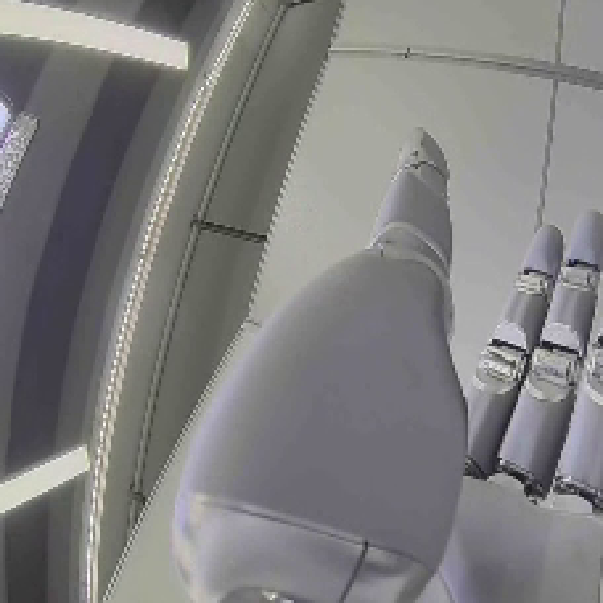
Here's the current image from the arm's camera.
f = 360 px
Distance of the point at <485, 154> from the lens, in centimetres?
The point at <485, 154> sits about 86.6 cm away.

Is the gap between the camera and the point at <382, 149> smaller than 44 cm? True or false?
False.

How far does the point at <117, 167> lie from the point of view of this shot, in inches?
I'd say 77.9 in.

